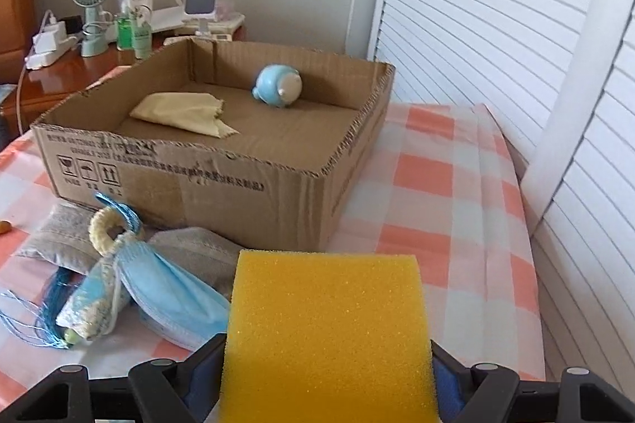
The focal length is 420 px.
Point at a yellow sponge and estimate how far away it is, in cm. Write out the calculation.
Position in the image: (328, 373)
Endpoints: (225, 361), (430, 361)
Span in pixels = 430 − 225 = 205 px
Real span ≈ 6.3 cm
Distance from the camera = focal length × real span / span in pixels = 420 × 6.3 / 205 = 12.9 cm
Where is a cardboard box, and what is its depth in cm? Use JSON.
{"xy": [273, 184], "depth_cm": 23.6}
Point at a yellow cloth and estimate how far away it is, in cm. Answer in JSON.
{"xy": [186, 111], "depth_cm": 36.9}
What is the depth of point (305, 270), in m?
0.141
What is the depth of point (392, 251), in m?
0.306
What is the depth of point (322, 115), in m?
0.421
